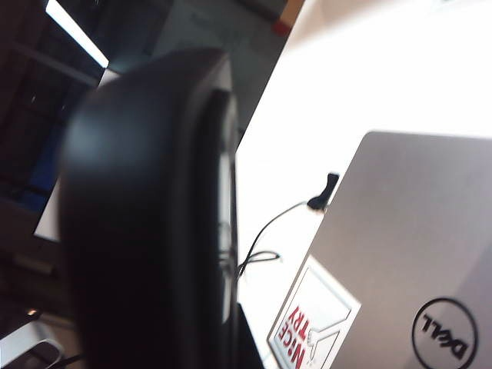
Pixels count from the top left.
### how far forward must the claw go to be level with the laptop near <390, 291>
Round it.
10 centimetres

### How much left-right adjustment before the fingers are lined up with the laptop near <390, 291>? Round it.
10 centimetres right

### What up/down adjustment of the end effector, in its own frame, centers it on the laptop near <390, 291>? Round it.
10 centimetres down

